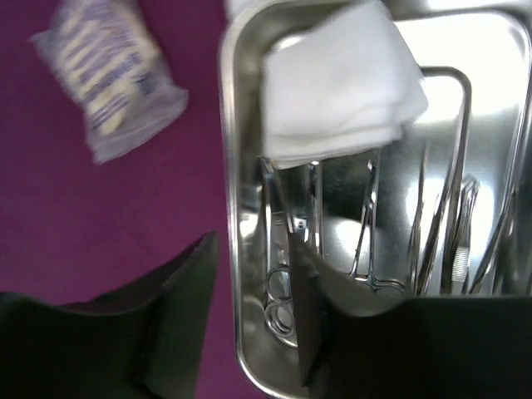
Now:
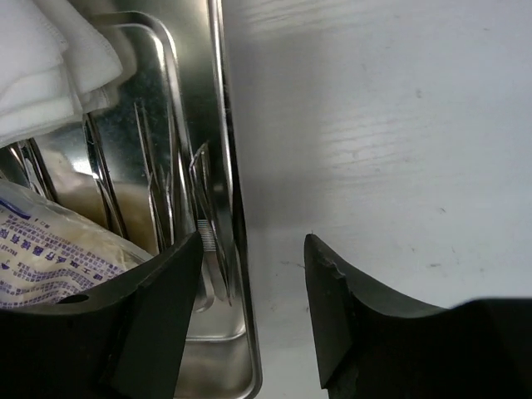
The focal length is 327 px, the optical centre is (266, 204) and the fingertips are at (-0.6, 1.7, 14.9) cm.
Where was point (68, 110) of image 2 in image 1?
[389, 137]
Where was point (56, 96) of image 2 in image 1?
[386, 125]
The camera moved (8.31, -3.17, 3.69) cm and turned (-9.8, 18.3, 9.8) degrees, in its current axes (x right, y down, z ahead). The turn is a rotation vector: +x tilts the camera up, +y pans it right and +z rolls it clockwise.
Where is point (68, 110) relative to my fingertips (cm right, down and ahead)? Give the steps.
Same point in image 1: (389, 137)
Lens distortion: small
With the camera's turn undone = (389, 137) rotated by (9.8, -18.3, -9.8) degrees = (265, 70)
Disparity in x = 265 - 68 = 197 px
Pixels from centre = 265 - 266 = -1 px
Depth = (focal length * move right - pixels from centre * move ahead) / disparity = (327 * 8.31 - (-1) * 3.69) / 197 = (2717.37 - (-3.69)) / 197 = 2721.06 / 197 = 13.8 cm
Right of the camera = (x - centre x) * depth / focal length = (68 - 266) * 13.8 / 327 = -8.4 cm
Down from the camera = (y - centre y) * depth / focal length = (110 - 204) * 13.8 / 327 = -4.0 cm
From the fingertips = (right, down, depth) - fingertips = (-8.4, -4.0, 13.8) - (-0.6, 1.7, 14.9) = (-7.8, -5.7, -1.1) cm
Would the fingertips close on that exact spot? no
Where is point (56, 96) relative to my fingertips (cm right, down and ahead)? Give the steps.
Same point in image 1: (386, 125)
Lens distortion: small
With the camera's turn undone = (386, 125) rotated by (9.8, -18.3, -9.8) degrees = (261, 58)
Disparity in x = 261 - 56 = 205 px
Pixels from centre = 261 - 266 = -5 px
Depth = (focal length * move right - pixels from centre * move ahead) / disparity = (327 * 8.31 - (-5) * 3.69) / 205 = (2717.37 - (-18.45)) / 205 = 2735.82 / 205 = 13.3 cm
Right of the camera = (x - centre x) * depth / focal length = (56 - 266) * 13.3 / 327 = -8.5 cm
Down from the camera = (y - centre y) * depth / focal length = (96 - 204) * 13.3 / 327 = -4.4 cm
From the fingertips = (right, down, depth) - fingertips = (-8.5, -4.4, 13.3) - (-0.6, 1.7, 14.9) = (-7.9, -6.1, -1.6) cm
Would the fingertips close on that exact spot? no
